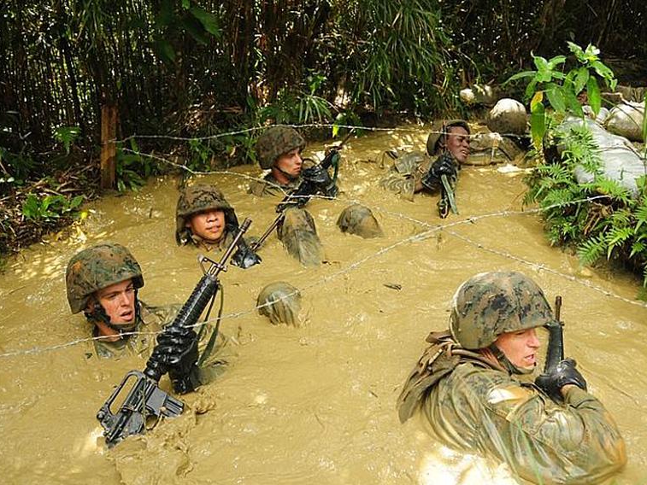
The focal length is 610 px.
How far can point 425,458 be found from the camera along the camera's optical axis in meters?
2.94

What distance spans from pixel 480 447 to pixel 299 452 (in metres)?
0.90

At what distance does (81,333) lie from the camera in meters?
4.25

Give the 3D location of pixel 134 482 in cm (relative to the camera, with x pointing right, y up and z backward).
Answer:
(-90, -114, -293)

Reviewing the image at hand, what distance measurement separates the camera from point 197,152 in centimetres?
664

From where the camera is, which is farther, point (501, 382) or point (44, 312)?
point (44, 312)

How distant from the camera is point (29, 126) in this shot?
20.3 feet

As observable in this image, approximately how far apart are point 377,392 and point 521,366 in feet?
2.76

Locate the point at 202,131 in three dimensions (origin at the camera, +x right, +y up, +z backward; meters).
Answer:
(-1.33, 1.23, -6.75)

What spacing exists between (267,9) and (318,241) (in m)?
3.08

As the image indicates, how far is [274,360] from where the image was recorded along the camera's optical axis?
384cm

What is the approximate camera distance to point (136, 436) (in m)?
3.18

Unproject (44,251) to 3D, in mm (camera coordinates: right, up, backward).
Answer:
(-2436, -78, -5382)

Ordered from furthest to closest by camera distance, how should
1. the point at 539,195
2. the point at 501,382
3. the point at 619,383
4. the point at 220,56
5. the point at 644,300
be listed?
the point at 220,56, the point at 539,195, the point at 644,300, the point at 619,383, the point at 501,382

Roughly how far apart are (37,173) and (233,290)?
2787mm

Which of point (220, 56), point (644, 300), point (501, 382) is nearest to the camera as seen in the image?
point (501, 382)

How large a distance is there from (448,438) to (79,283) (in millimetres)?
2362

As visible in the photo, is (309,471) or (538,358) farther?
(538,358)

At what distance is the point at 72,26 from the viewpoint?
5.79m

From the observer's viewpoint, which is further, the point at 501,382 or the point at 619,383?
the point at 619,383

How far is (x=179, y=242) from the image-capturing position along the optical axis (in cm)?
532

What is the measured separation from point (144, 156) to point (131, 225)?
1.02 metres

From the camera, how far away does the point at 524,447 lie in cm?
268
